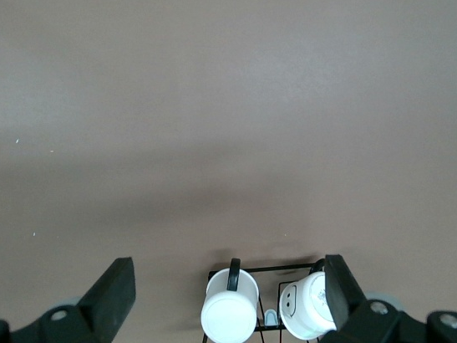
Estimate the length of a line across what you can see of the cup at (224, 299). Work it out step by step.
Physical span ≈ 8.2 cm
Edges: (206, 298), (256, 303)
Span in pixels = sqrt((256 - 206)^2 + (303 - 298)^2) = 50 px
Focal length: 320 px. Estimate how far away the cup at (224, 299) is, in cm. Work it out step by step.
Depth = focal length * physical span / span in pixels = 320 * 8.2 / 50 = 52.5 cm
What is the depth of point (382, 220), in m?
0.63
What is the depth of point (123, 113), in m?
0.61
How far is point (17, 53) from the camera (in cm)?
59.4
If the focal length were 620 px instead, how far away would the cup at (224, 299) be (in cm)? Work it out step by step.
Depth = focal length * physical span / span in pixels = 620 * 8.2 / 50 = 101.7 cm
